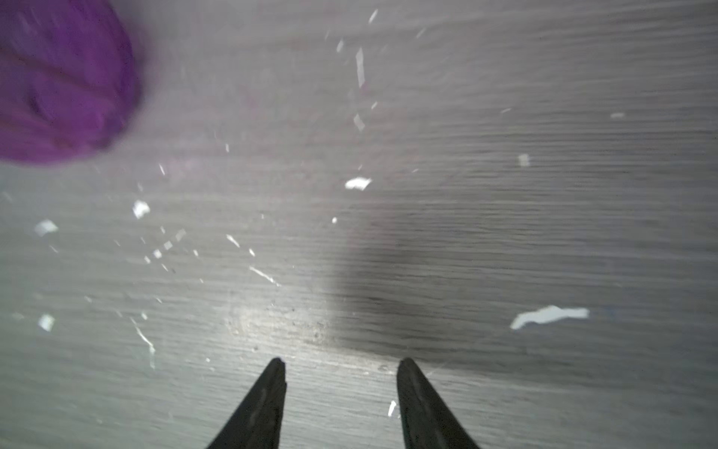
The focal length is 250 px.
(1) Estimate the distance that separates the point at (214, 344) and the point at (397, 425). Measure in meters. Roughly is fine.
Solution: The Euclidean distance from the point at (214, 344) to the point at (397, 425) measures 0.11 m.
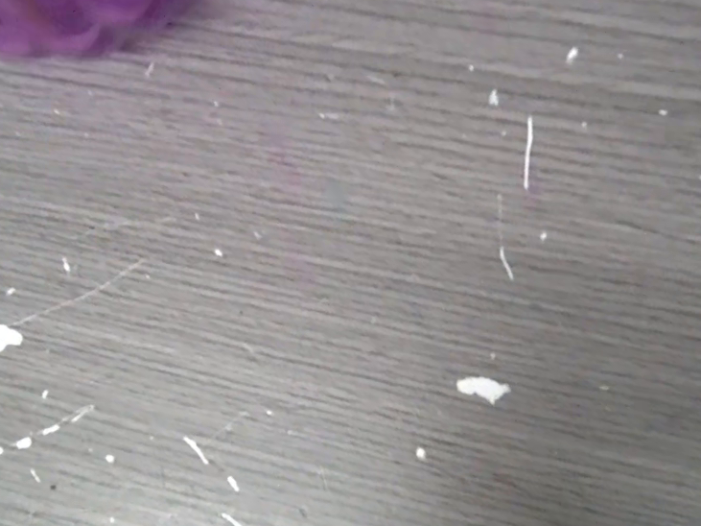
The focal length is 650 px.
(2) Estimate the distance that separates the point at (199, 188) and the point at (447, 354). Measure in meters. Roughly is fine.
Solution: The Euclidean distance from the point at (199, 188) to the point at (447, 354) measures 0.08 m.
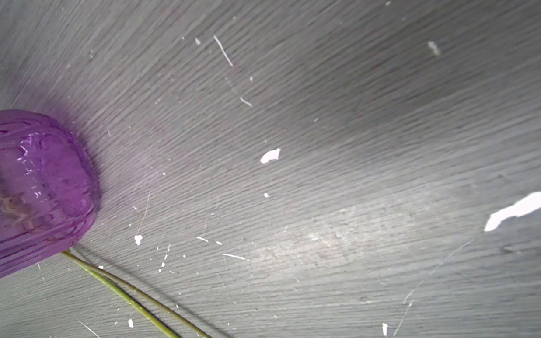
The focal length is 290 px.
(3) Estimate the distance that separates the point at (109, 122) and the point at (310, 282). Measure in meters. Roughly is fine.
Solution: The Euclidean distance from the point at (109, 122) to the point at (310, 282) measures 0.17 m.
